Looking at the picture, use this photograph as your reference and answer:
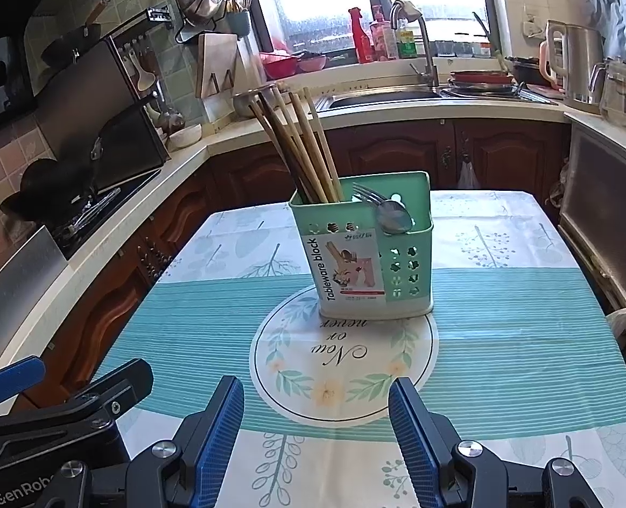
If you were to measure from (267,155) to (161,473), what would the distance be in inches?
39.07

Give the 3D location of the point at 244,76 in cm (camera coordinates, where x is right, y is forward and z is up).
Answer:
(-28.1, 125.9, 76.6)

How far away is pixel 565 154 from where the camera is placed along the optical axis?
80.6 centimetres

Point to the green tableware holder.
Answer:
(367, 257)

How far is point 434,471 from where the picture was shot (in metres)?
0.066

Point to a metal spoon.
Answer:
[394, 217]

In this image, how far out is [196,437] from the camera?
0.076 meters

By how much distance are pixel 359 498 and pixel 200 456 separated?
0.428ft

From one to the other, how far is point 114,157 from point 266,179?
1.651ft

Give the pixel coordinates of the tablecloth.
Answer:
[517,333]

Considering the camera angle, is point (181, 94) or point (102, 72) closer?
point (102, 72)

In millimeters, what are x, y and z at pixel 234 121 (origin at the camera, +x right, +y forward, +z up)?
(-304, 1231, 532)

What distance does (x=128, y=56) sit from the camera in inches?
37.69

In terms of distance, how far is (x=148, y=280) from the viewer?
2.181 ft

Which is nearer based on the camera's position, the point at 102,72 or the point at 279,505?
the point at 279,505

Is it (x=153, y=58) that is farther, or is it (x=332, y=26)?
(x=332, y=26)

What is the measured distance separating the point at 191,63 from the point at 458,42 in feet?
3.635

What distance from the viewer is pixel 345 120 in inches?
35.87

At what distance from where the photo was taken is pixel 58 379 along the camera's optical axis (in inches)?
15.44

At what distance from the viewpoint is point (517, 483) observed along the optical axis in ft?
0.190
